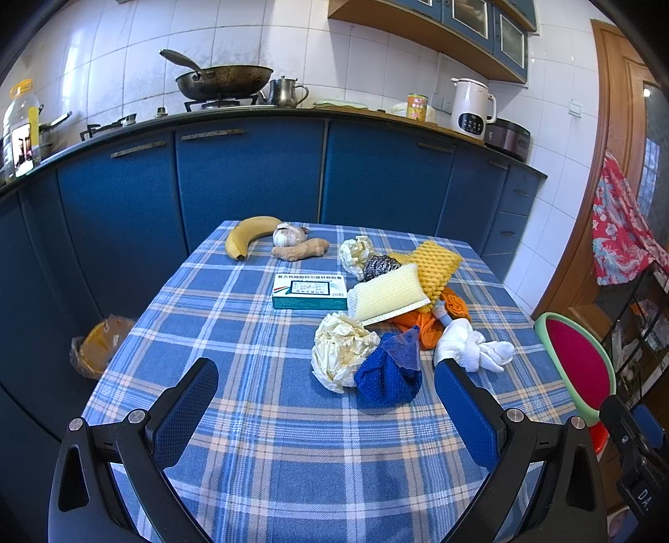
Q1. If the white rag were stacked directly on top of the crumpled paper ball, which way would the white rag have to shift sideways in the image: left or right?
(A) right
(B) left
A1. B

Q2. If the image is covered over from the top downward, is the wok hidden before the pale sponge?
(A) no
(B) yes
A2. B

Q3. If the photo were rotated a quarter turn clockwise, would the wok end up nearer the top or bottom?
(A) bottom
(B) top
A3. B

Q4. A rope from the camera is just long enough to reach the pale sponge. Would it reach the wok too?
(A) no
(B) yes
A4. A

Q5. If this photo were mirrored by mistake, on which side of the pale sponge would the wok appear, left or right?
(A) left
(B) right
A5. B

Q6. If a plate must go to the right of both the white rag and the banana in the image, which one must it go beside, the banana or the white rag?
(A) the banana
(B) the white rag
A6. B

